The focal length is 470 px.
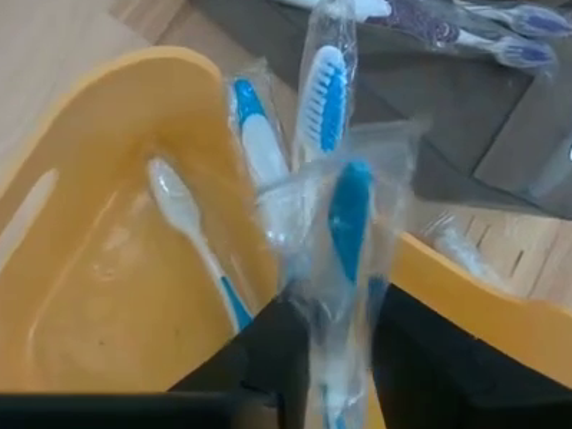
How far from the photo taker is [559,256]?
0.835 ft

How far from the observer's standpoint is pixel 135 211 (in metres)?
0.19

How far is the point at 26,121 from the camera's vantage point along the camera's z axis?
0.19 meters

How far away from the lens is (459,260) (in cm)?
22.7

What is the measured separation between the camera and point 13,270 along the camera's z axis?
146 mm

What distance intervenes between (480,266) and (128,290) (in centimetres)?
17.3

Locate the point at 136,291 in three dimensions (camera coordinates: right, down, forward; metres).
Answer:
(-0.061, 0.032, 0.193)

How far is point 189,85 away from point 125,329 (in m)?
0.11

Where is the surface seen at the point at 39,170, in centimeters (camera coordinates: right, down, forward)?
(-6.5, -1.2, 12.4)

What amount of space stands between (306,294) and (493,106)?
194 millimetres

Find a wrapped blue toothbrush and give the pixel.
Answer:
[341,266]

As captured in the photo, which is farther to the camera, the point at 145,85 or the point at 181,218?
the point at 181,218

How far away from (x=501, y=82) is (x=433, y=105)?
1.69 inches

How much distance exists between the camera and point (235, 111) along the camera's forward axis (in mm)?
146

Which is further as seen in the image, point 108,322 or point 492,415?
point 108,322

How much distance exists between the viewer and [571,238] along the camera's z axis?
25.7cm

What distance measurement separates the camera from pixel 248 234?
0.658 ft

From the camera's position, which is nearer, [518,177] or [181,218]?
[181,218]
